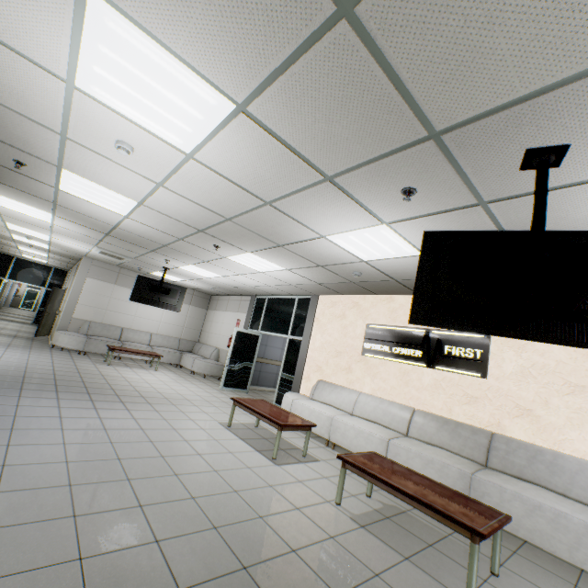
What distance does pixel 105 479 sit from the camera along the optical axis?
2.95 metres

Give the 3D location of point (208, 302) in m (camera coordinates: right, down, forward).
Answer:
(-3.97, 0.40, 13.59)

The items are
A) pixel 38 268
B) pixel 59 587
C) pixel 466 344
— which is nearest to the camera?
pixel 59 587

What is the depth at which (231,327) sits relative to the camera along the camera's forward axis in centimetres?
1152

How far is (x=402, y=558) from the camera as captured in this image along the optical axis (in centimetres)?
274

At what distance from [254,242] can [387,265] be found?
226 centimetres

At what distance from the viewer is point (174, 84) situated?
211cm

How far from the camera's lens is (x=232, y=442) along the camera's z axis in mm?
4781

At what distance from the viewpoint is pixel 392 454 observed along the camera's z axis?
4668 millimetres

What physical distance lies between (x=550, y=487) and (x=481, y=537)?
2.20 metres

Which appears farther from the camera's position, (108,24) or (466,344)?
(466,344)

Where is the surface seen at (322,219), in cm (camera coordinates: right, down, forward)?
(35, -93, 367)

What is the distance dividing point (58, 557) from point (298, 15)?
3.56 meters

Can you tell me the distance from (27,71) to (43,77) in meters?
0.11

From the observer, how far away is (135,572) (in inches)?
76.9

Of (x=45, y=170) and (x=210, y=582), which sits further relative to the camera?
(x=45, y=170)

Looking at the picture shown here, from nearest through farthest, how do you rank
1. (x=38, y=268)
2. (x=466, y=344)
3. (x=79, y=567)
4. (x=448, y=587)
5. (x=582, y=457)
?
(x=79, y=567) → (x=448, y=587) → (x=582, y=457) → (x=466, y=344) → (x=38, y=268)

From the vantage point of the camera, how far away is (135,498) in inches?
108

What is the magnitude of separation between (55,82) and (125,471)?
3.70 meters

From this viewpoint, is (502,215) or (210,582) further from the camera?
(502,215)

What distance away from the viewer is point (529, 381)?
440cm

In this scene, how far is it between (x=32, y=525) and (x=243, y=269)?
5.59 m

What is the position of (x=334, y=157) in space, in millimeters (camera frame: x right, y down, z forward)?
(348, -1162, 2504)
